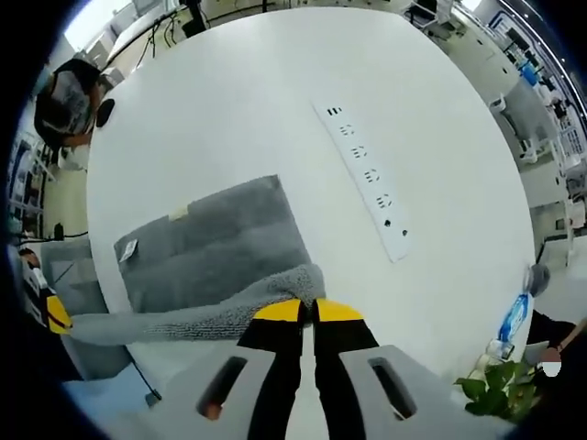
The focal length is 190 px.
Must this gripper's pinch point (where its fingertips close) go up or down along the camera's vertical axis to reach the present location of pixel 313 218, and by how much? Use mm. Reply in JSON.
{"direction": "up", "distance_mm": 48}

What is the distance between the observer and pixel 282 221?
0.257 m

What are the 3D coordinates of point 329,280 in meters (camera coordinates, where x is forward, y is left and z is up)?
(0.250, -0.037, -0.092)

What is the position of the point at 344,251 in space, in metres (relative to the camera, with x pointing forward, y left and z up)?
(0.257, -0.057, -0.053)

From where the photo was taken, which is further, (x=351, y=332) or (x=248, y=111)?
(x=248, y=111)

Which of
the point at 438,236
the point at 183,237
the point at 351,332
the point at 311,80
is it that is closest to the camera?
the point at 351,332

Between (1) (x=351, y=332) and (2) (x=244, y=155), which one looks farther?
(2) (x=244, y=155)

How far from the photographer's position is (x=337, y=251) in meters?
0.256

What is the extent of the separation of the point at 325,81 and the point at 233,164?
23.0cm

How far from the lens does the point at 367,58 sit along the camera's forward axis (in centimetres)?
32.2

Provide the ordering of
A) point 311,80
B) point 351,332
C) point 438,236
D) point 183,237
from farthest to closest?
1. point 311,80
2. point 438,236
3. point 183,237
4. point 351,332

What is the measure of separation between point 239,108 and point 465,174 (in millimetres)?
455

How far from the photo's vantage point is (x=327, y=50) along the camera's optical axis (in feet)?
1.044

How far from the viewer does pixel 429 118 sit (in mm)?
304

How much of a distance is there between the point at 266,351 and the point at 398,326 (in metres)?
0.279

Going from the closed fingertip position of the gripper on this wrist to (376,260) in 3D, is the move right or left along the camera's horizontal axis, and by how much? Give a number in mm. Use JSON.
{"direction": "right", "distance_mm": 94}

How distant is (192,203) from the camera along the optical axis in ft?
0.833

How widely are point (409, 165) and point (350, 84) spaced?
0.616ft

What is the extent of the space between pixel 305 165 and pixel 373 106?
17.8 cm

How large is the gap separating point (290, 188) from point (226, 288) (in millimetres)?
164

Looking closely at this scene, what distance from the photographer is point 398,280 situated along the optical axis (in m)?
0.254

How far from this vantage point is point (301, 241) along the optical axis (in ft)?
0.835

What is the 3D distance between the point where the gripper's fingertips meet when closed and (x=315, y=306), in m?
0.024

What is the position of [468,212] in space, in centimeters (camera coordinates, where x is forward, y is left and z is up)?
(27.8, -32.6, 0.1)

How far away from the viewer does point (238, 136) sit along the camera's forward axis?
0.899 ft

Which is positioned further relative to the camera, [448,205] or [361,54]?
[361,54]

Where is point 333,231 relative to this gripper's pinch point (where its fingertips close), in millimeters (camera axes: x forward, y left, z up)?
(133, -30, 30)
